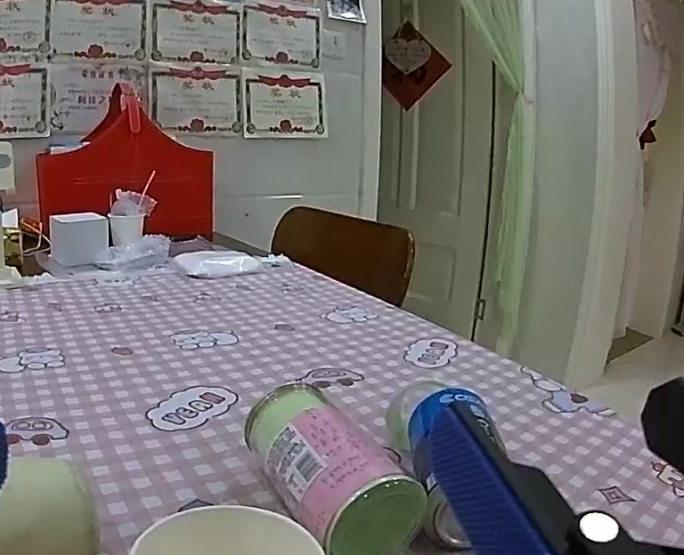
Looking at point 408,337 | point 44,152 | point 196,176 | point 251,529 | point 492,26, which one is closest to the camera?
point 251,529

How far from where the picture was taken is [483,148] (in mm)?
2350

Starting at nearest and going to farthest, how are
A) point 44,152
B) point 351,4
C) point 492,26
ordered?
point 44,152
point 351,4
point 492,26

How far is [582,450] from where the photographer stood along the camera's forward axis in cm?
43.5

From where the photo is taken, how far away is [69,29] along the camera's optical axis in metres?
1.148

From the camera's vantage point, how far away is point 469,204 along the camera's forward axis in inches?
95.85

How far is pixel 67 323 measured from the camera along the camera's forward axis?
2.059 ft

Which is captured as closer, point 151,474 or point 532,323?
point 151,474

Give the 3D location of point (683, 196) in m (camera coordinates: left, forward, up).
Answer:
(-1.988, 2.677, 0.426)

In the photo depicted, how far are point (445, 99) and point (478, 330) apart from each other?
105.8 cm

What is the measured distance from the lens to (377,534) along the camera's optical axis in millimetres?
285

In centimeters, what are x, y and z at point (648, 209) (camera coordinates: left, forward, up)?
(-180.3, 280.9, 36.3)

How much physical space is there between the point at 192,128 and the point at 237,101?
155 mm

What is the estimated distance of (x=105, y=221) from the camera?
3.118ft

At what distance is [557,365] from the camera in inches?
91.00

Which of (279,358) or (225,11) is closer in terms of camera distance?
(279,358)

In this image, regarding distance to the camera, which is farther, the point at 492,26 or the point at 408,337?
the point at 492,26

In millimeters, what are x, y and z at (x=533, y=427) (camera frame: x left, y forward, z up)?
(-181, 475, -136)

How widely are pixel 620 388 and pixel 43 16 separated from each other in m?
2.622

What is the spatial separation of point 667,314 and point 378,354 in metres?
3.004

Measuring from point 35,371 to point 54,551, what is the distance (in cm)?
32.1

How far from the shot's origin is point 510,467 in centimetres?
9.4

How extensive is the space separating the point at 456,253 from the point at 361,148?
945 millimetres
